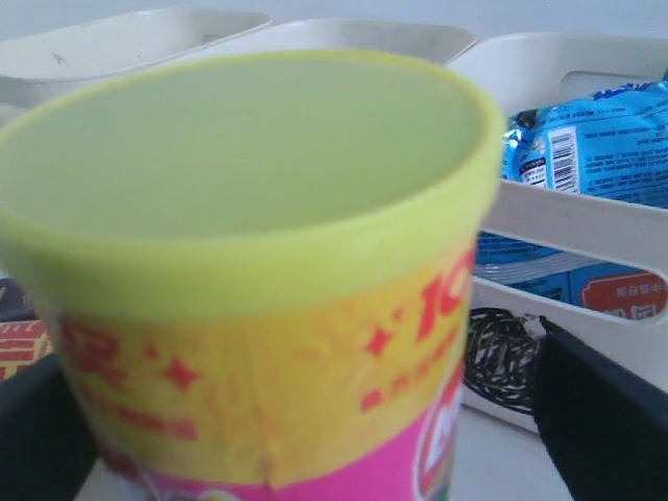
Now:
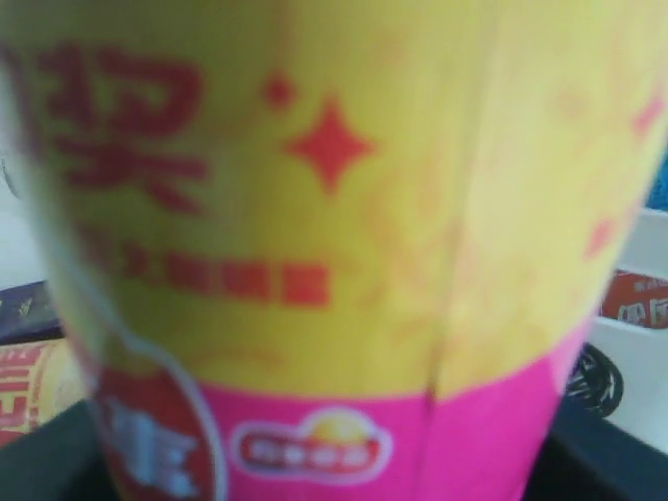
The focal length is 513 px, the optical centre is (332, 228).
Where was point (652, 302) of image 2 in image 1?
[634, 308]
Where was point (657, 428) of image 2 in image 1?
hidden
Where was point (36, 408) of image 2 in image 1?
hidden
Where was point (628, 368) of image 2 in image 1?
hidden
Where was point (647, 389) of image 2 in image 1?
hidden
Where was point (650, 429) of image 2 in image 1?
hidden
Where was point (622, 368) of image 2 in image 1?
hidden
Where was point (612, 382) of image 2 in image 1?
hidden
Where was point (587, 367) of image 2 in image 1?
hidden
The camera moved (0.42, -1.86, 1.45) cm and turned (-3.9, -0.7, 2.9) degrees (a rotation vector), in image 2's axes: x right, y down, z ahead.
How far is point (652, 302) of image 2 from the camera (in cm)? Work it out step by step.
Same point in image 1: (634, 308)
Lens distortion: small
Without the rotation = (634, 308) rotated by (3.9, 0.7, -2.9) degrees = (643, 258)
Parallax in y = 258 - 302 = -44 px
Pixels from centre = 258 - 228 = 30 px
Depth = (focal length · move down - pixels from centre · move ahead) / parallax = (513 · (-1.86) - 30 · 1.45) / (-44) = (-954.18 - 43.5) / (-44) = -997.68 / (-44) = 22.7 cm
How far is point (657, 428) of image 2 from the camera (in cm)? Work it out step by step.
Same point in image 1: hidden, so can't triangulate
Depth by eye ≈ 21.0 cm
